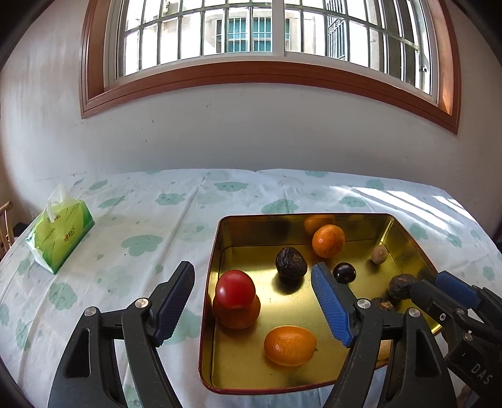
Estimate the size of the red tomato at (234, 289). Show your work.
Real size ≈ 2.9 cm
Endpoints: (215, 289), (255, 289)
Size in the image = 255 − 215 = 40 px
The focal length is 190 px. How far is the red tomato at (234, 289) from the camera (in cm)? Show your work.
Distance from the camera = focal length × real size / size in the image = 190 × 2.9 / 40 = 13.8 cm
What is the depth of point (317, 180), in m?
0.41
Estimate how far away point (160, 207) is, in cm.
32.0
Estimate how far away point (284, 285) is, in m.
0.20
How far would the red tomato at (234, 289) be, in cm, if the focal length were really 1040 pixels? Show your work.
Distance from the camera = focal length × real size / size in the image = 1040 × 2.9 / 40 = 75.4 cm
